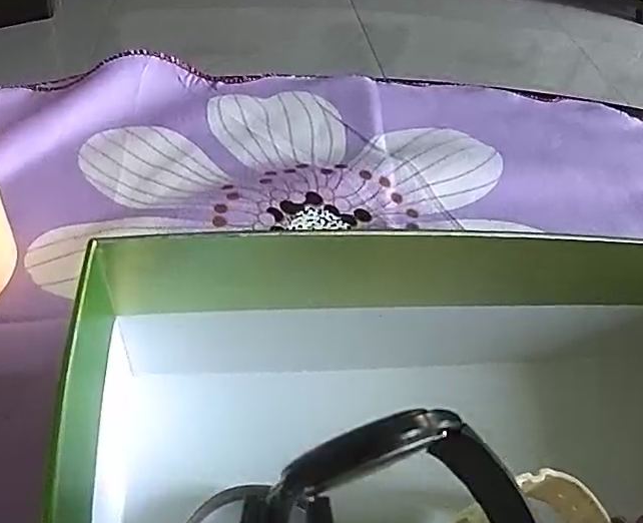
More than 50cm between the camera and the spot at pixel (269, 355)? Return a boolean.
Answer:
false
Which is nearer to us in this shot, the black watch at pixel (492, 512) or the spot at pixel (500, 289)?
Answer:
The black watch at pixel (492, 512), by the look of it.
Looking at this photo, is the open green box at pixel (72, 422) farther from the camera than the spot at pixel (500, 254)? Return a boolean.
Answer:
false
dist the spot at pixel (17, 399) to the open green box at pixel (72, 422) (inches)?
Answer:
Looks like 3.6in.
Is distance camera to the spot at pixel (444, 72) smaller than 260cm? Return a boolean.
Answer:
true
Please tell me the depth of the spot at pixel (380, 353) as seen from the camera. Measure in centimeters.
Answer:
It's roughly 22.2cm from the lens.
